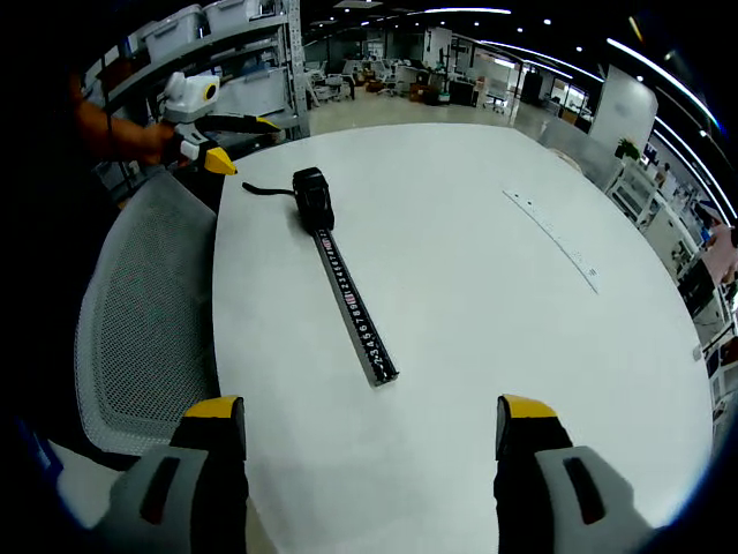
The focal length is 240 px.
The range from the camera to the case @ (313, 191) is 12.2 in.
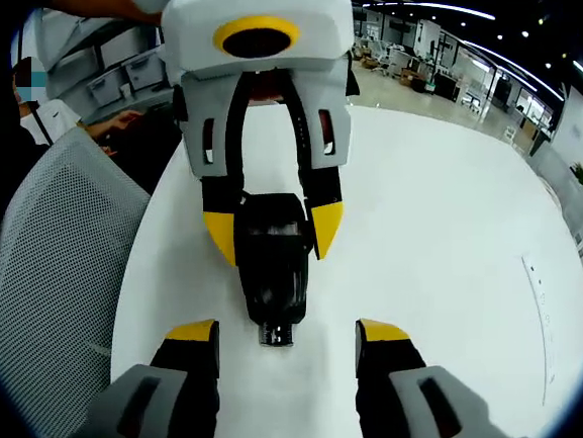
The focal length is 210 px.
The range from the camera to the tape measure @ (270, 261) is 4.7 in.
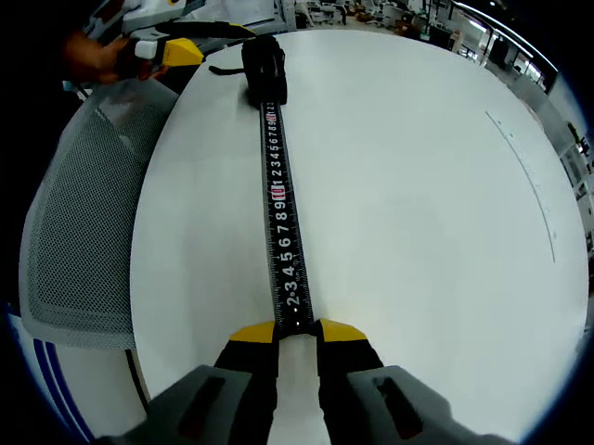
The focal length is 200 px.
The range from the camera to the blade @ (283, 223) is 5.2 in.
